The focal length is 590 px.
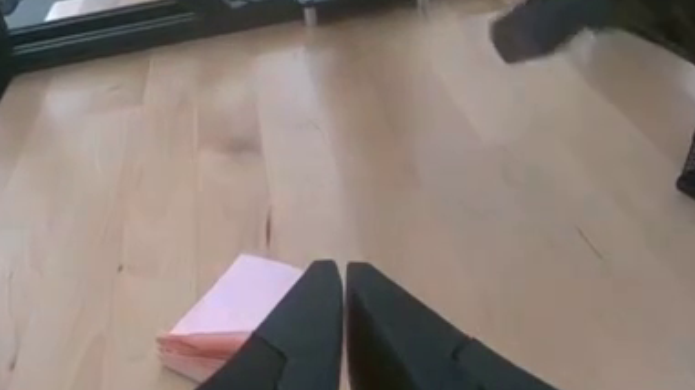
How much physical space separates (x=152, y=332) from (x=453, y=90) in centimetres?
27.6

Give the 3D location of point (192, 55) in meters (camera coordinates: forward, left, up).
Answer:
(0.533, 0.144, 0.129)

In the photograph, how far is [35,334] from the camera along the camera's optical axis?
0.979 ft

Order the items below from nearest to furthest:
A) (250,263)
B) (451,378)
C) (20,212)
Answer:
(451,378) < (250,263) < (20,212)

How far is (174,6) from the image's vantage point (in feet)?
1.855

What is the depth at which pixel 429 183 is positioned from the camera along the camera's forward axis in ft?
1.201

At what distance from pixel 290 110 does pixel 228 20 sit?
6.55 inches

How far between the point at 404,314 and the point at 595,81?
40.3 cm

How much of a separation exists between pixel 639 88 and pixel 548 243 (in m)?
0.172

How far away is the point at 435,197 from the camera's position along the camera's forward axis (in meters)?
0.356

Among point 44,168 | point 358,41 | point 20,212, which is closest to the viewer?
point 20,212

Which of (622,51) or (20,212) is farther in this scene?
(622,51)

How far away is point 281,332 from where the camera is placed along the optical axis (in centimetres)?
7.5

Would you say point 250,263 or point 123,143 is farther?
point 123,143

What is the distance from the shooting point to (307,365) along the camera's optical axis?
0.066 meters

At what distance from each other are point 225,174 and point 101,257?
0.321 ft

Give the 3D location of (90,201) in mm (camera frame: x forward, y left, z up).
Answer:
(381, 173, -4)

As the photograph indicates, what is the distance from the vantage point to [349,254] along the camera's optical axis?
1.069 feet

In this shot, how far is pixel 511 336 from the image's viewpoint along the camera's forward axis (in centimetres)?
27.9

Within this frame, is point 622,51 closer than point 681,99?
No

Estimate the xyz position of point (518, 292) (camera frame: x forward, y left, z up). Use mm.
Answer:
(298, -83, -48)

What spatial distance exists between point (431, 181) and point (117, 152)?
229mm

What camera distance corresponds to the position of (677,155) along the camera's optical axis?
366 mm
